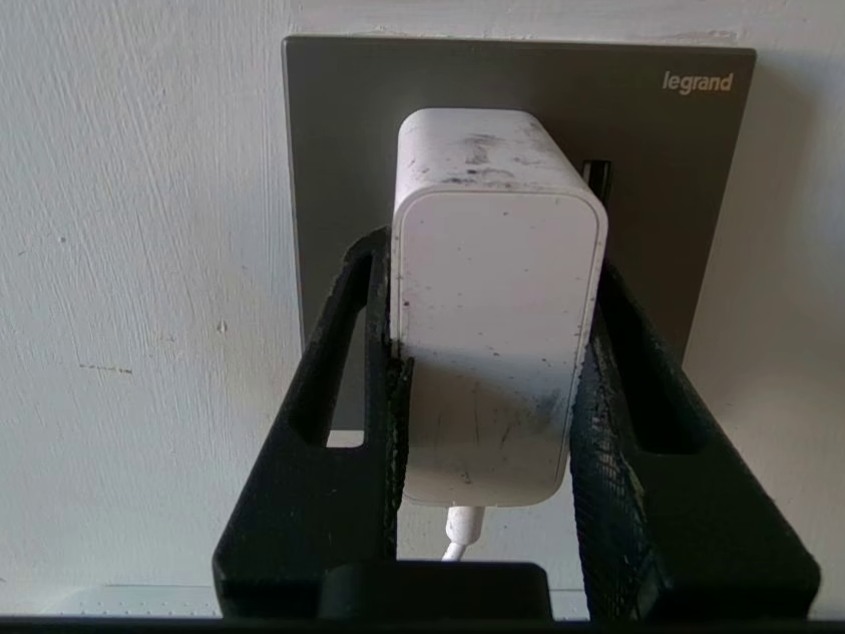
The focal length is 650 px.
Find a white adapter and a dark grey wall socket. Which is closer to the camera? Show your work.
White adapter: pixel (499, 224), depth: about 9.1 cm
Dark grey wall socket: pixel (638, 105), depth: about 12.8 cm
Depths: 9.1 < 12.8
Closer: white adapter
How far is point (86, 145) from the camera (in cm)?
14.1
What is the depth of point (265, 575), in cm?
6.6
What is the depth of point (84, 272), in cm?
15.4
